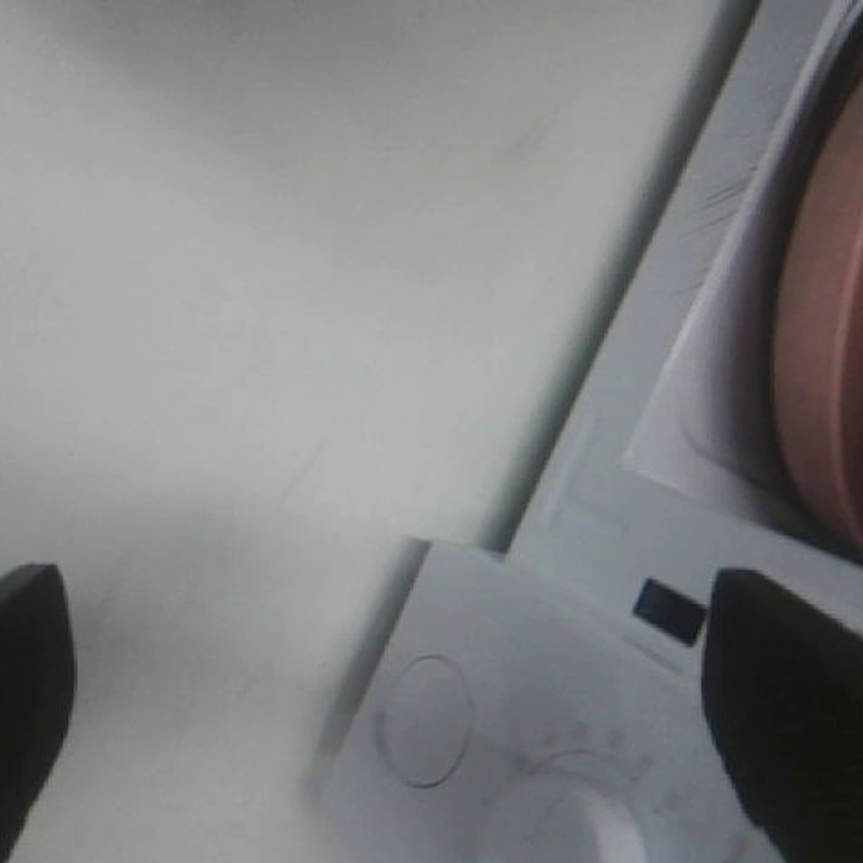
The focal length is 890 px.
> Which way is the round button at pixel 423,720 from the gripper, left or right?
Right
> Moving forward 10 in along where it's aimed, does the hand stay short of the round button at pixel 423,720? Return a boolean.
False
